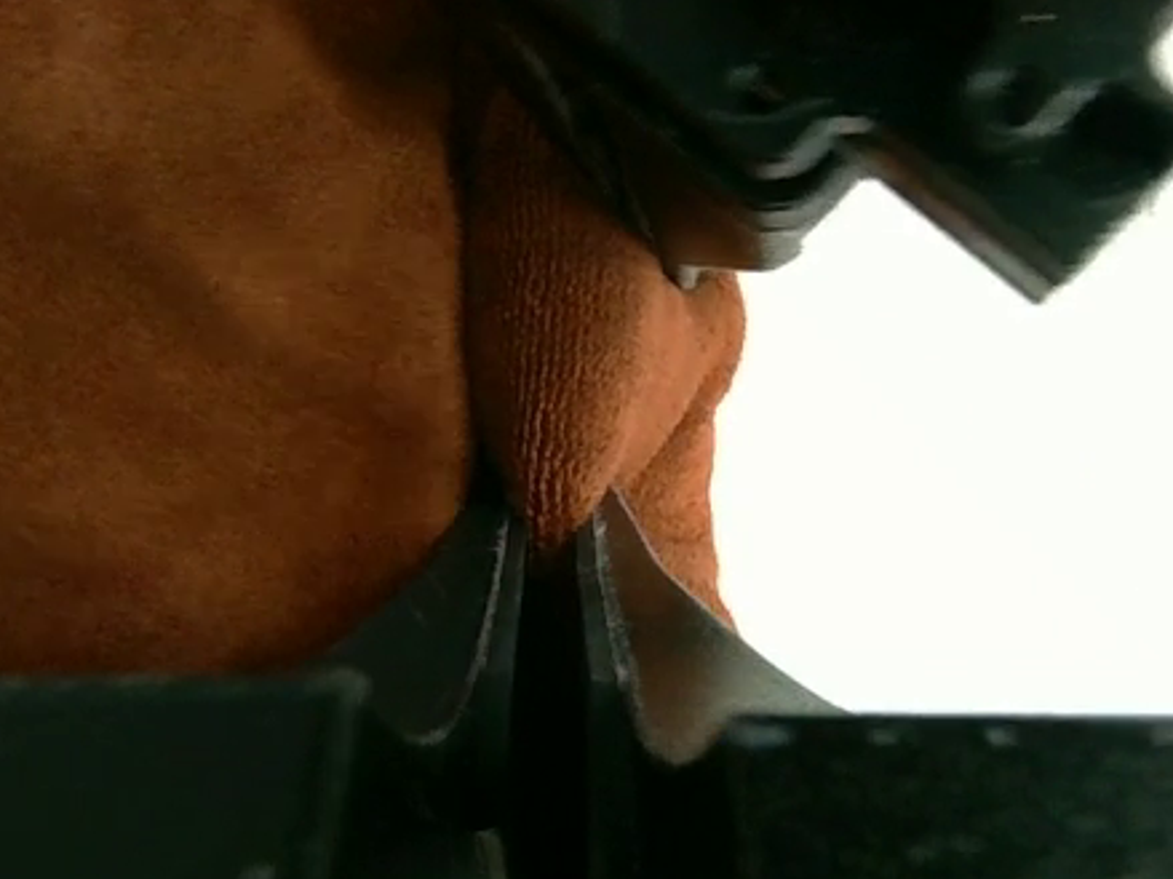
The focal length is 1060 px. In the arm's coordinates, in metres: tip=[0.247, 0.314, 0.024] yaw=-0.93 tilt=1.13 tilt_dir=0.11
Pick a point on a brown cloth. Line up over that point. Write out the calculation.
Brown cloth: pixel (108, 327)
Going straight down, the gripper lands at: (551, 503)
Offset right in the picture: about -0.065 m
Offset up in the picture: about 0.022 m
Picture right, in the arm's axes = (cos(yaw), sin(yaw)) = (cos(-0.93), sin(-0.93)) = (0.598, -0.802)
Picture up, in the arm's axes = (-sin(yaw), cos(yaw)) = (0.802, 0.598)
Move = offset right * picture right + offset up * picture up = -0.065 * (0.598, -0.802) + 0.022 * (0.802, 0.598) = (-0.021, 0.065) m
Goal = tip + move = (0.247, 0.314) + (-0.021, 0.065) = (0.226, 0.379) m
Distance to move = sqrt((-0.021)^2 + 0.065^2) = 0.068 m
Lined up to begin with (within 0.02 m)? 0.068 >= 0.02, so no
